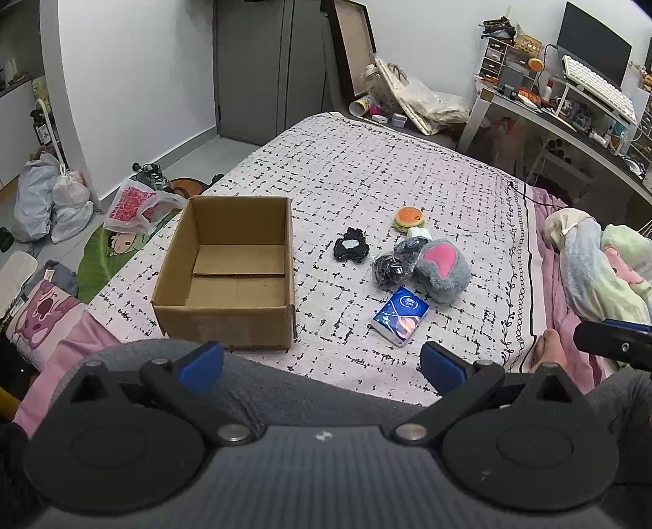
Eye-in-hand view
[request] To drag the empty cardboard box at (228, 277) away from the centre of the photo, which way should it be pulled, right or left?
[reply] left
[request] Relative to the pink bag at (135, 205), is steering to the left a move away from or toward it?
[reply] toward
